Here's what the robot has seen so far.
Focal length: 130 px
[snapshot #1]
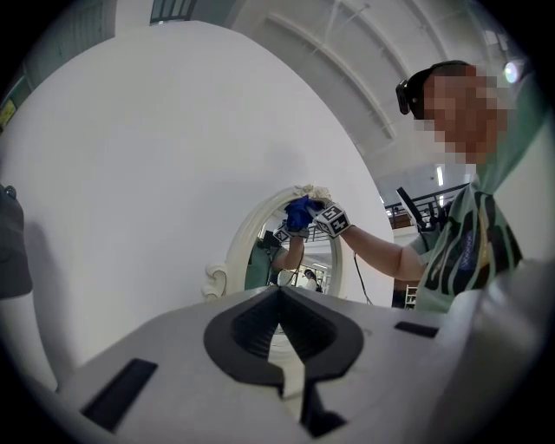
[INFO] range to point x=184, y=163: 32 cm
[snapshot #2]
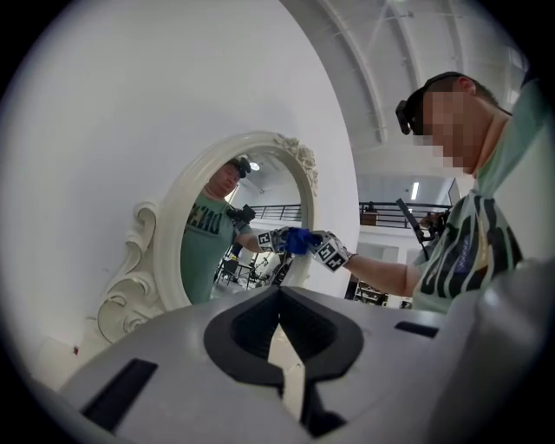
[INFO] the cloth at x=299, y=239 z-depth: 52 cm
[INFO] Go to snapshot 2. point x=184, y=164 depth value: 22 cm
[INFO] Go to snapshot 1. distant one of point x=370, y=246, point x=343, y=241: point x=343, y=241
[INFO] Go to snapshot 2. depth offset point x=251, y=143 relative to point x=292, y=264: -25 cm
